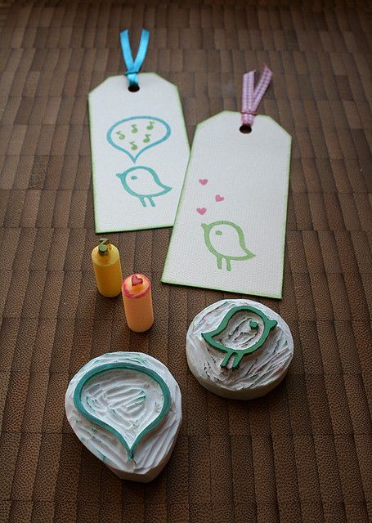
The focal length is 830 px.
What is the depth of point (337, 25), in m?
0.447
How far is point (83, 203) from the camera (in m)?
0.360
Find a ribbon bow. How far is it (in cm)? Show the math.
Location: (253, 96)
Edges: (243, 131), (264, 64)
Apparent span = √((264 - 243)² + (131 - 64)²) = 70 px
Actual span ≈ 3.5 cm
Distance from the camera = focal length · actual span / apparent span = 830 · 3.5 / 70 = 41.5 cm
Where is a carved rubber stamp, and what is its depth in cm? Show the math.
Location: (126, 413)
Edges: (101, 355), (152, 478)
Apparent span = √((152 - 101)² + (478 - 355)²) = 133 px
Actual span ≈ 4.6 cm
Distance from the camera = focal length · actual span / apparent span = 830 · 4.6 / 133 = 28.7 cm
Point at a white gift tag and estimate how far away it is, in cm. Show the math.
Location: (136, 153)
Edges: (125, 32), (135, 230)
Apparent span = √((135 - 125)² + (230 - 32)²) = 198 px
Actual span ≈ 9.1 cm
Distance from the camera = focal length · actual span / apparent span = 830 · 9.1 / 198 = 38.1 cm
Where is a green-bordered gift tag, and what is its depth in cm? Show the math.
Location: (234, 203)
Edges: (221, 288), (253, 73)
Apparent span = √((253 - 221)² + (288 - 73)²) = 217 px
Actual span ≈ 9.4 cm
Distance from the camera = focal length · actual span / apparent span = 830 · 9.4 / 217 = 36.0 cm
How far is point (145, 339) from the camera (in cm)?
32.0
